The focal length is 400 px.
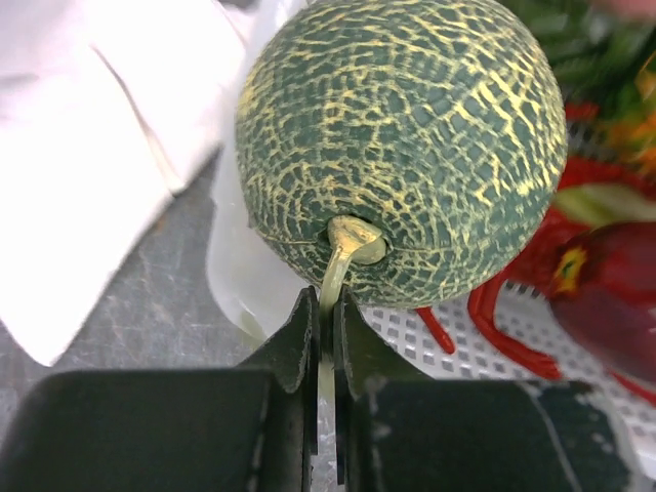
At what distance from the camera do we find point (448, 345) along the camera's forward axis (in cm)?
22.3

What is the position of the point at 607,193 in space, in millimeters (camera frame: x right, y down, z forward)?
(156, -31, 227)

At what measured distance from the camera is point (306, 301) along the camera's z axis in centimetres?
12.7

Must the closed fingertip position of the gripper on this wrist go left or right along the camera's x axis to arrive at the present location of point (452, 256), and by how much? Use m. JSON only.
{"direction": "right", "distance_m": 0.039}

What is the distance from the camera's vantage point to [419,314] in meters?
0.232

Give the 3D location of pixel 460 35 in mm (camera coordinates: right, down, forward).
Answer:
(35, -59, 111)

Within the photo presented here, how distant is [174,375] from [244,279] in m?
0.178

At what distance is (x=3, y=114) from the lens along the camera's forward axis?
28.9 cm

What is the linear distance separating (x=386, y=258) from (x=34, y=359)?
1.125 ft

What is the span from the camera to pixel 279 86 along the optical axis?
0.121m

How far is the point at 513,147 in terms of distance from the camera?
0.379ft

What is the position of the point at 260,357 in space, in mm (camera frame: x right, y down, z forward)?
(-16, 23, 86)

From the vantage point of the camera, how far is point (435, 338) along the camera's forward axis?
227mm

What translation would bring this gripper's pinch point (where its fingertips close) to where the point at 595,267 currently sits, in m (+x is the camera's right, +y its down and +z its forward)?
(0.111, -0.010, 0.017)

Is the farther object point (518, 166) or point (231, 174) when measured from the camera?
point (231, 174)

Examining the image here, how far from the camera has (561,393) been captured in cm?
3.3

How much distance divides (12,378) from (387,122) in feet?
1.398

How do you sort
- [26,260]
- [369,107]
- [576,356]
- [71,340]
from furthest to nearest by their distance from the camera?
1. [71,340]
2. [26,260]
3. [576,356]
4. [369,107]

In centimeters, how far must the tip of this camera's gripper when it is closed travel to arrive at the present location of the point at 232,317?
7.8

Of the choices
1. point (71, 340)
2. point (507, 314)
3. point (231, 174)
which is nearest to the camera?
point (231, 174)

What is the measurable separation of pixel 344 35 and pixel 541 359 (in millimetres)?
195

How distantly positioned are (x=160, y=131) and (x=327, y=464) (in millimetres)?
267

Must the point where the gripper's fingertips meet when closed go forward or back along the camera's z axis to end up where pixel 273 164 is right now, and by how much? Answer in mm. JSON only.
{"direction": "back", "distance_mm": 25}

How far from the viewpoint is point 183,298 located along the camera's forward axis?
0.326m

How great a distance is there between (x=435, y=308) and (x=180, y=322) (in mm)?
206

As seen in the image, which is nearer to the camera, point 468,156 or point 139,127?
point 468,156
